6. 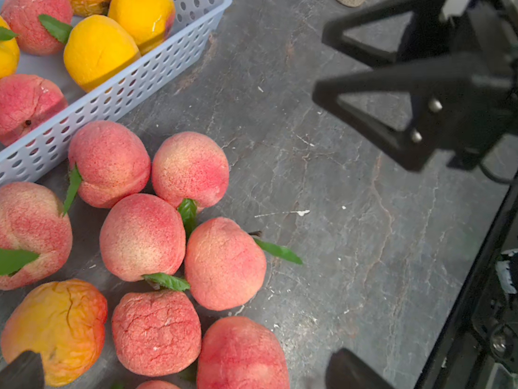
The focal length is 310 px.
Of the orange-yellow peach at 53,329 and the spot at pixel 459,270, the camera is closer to the orange-yellow peach at 53,329.
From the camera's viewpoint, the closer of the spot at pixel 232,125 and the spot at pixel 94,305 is the spot at pixel 94,305.
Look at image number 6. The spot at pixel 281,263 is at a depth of 340 mm.
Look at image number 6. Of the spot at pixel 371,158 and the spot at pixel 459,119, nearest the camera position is the spot at pixel 459,119.
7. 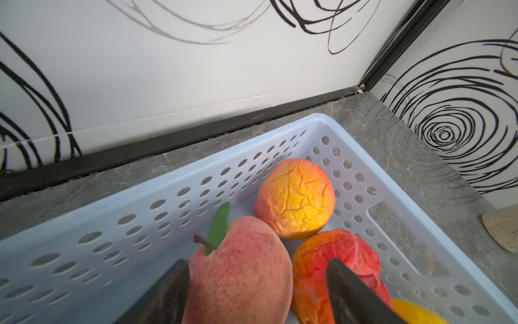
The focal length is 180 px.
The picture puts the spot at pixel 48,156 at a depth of 170 mm.
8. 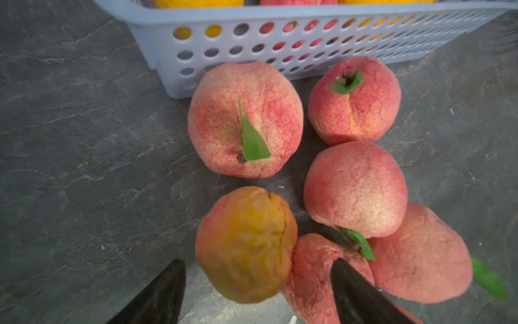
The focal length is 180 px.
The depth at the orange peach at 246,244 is 87 mm.
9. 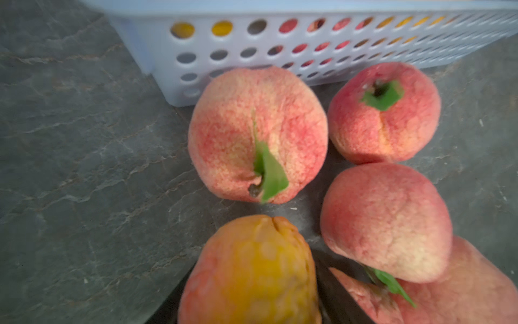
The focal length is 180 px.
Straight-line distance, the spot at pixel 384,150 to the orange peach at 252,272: 108 mm.
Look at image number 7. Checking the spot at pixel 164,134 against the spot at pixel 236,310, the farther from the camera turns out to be the spot at pixel 164,134.
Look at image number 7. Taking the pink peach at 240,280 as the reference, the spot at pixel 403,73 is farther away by 360 mm.
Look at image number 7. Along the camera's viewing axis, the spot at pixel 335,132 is 171 mm out.
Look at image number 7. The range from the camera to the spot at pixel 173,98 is 210 mm.
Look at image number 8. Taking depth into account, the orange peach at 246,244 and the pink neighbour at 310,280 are 56 mm apart.
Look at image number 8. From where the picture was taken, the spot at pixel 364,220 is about 109 mm away.
